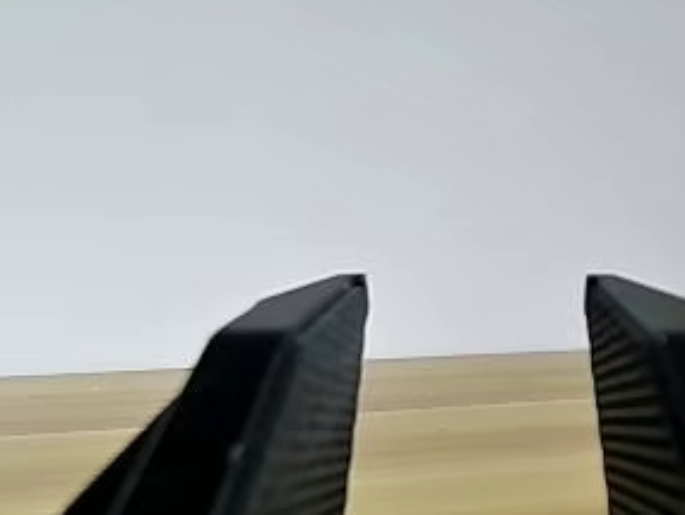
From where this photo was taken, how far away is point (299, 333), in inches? Approximately 2.9 inches
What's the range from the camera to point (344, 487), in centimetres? Approximately 8.5 centimetres
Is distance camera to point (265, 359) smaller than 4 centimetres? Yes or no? No
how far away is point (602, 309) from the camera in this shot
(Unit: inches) Approximately 3.4 inches
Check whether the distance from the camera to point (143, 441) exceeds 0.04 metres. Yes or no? Yes
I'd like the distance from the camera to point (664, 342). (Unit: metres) Approximately 0.067 metres
